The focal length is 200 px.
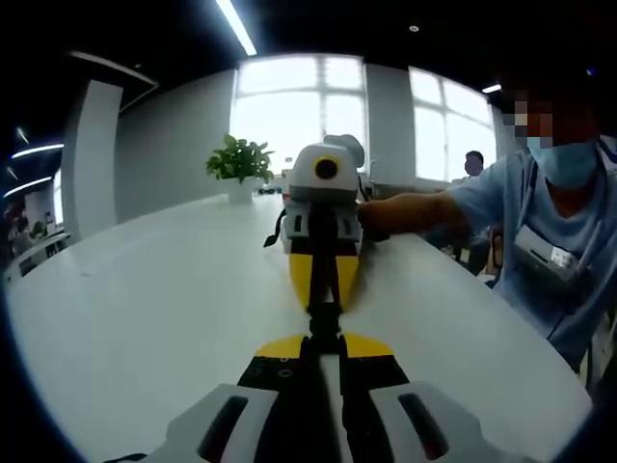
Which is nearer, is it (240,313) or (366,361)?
(366,361)

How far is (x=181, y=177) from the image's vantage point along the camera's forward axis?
2266mm

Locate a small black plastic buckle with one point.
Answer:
(324,316)

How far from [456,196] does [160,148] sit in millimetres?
3382

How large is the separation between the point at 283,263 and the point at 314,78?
2814mm

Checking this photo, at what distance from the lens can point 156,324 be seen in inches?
4.98

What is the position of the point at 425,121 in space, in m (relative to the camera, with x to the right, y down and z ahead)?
(1.478, -1.649, 2.146)

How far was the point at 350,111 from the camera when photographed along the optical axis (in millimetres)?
2200

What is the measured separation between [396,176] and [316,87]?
157.3 cm

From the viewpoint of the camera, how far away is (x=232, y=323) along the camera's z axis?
14.5cm

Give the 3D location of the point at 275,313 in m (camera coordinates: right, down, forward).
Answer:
(-0.035, 0.060, 0.162)

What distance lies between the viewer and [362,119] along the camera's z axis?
2.231 m

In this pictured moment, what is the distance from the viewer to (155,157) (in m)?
2.132

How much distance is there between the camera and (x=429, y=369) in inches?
3.73

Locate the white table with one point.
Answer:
[145,299]

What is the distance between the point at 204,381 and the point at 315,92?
9.370 feet

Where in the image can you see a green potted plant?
(239, 166)

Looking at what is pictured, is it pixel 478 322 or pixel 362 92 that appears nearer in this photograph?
pixel 478 322

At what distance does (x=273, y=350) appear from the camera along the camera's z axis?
88mm
